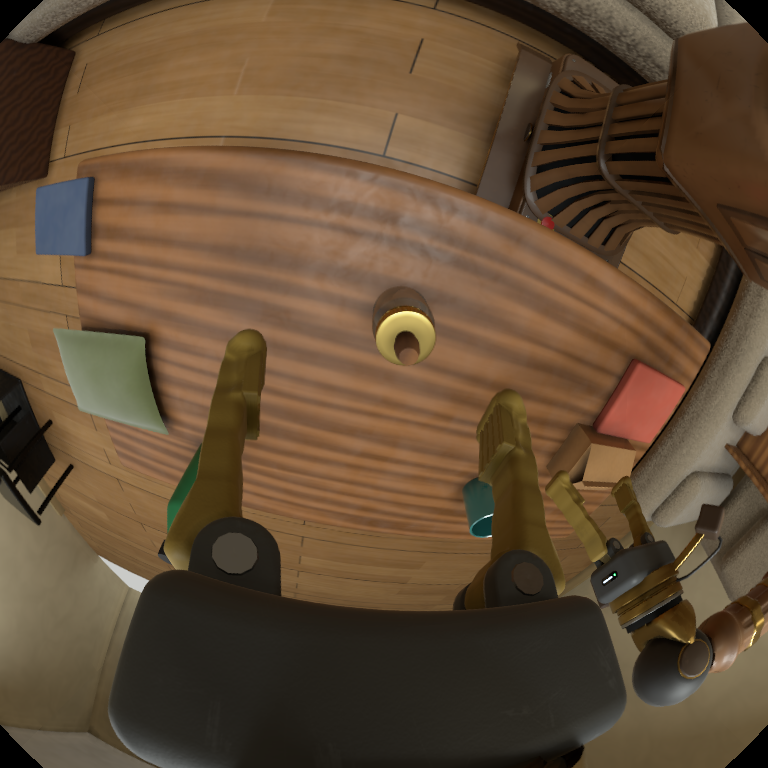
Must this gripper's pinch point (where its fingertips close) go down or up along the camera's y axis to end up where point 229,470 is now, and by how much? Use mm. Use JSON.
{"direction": "down", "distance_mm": 20}

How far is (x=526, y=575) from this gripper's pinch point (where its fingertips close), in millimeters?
96

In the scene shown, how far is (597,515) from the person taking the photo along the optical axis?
1542mm

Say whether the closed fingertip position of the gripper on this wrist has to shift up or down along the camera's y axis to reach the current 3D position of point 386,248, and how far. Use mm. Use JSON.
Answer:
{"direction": "up", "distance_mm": 165}

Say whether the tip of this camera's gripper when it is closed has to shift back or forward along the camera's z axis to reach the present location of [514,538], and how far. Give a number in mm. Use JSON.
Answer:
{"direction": "back", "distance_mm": 63}

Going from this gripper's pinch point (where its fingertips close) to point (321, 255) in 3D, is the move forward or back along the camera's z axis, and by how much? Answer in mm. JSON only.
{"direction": "forward", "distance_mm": 217}

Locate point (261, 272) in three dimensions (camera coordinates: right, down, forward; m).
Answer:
(-0.158, -0.144, 0.360)

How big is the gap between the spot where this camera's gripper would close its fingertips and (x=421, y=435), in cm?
38.7

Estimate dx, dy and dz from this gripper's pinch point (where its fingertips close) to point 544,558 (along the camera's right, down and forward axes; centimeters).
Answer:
(4.4, 4.6, -7.0)

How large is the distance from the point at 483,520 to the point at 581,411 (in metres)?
0.287

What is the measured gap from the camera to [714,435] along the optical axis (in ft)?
2.171

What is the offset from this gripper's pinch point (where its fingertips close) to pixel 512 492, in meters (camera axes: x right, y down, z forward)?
(0.043, 0.034, -0.047)

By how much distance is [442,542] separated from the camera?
1.537 metres

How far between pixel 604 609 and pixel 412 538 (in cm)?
224.1

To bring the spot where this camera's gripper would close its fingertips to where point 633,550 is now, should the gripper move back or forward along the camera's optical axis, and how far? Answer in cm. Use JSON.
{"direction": "forward", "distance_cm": 3.3}

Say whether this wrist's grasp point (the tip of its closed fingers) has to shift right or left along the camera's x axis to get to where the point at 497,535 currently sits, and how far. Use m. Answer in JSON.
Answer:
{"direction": "right", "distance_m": 0.037}

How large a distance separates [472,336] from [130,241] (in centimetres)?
52.7

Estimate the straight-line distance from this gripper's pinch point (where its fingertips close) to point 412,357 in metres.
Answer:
0.156

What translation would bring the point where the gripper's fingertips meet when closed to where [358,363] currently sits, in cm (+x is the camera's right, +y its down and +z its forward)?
(-3.4, -3.0, 29.8)

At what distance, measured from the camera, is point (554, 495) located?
250mm
